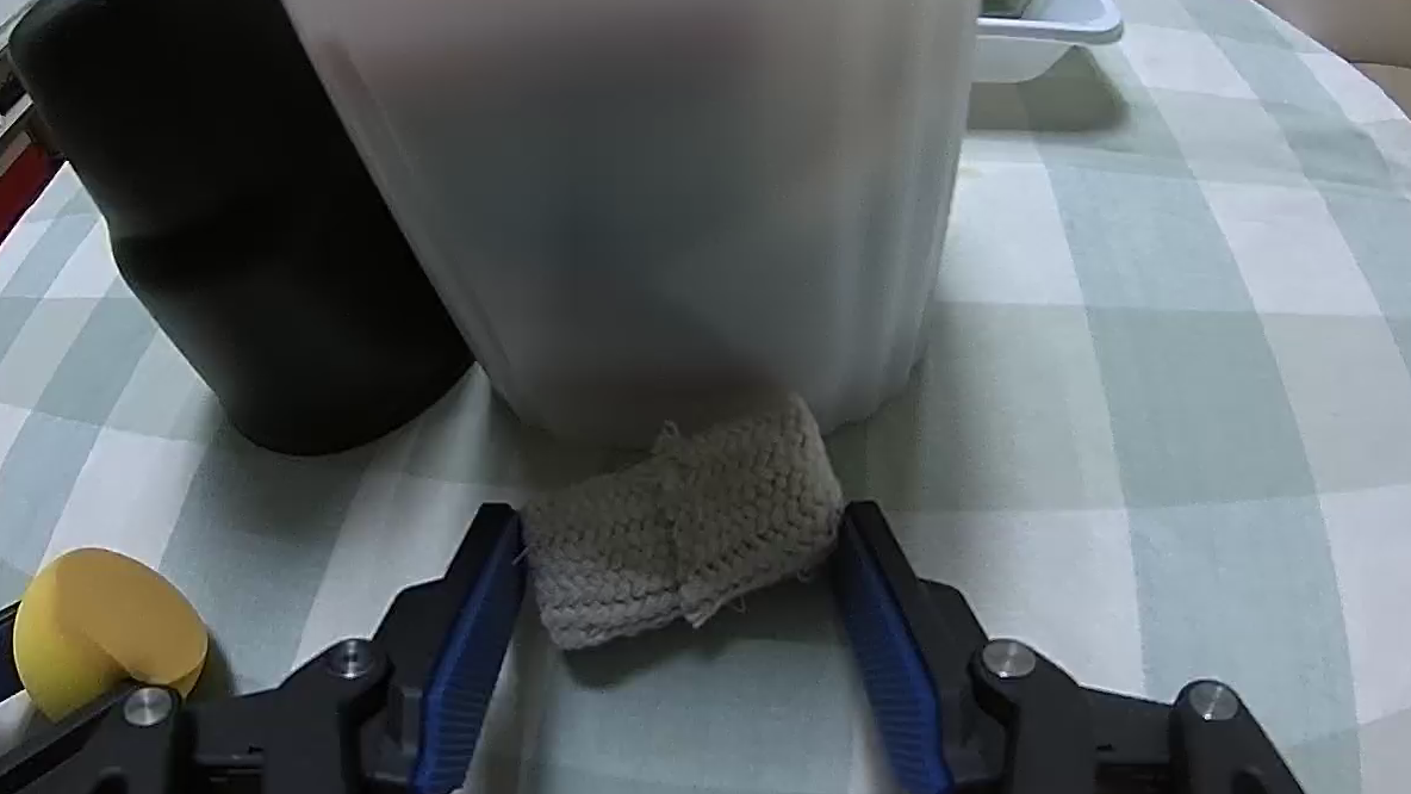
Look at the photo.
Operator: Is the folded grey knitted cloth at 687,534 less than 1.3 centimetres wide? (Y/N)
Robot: N
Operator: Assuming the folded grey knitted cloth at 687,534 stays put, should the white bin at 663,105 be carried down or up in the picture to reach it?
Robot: down
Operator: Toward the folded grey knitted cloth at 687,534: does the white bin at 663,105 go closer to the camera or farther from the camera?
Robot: farther
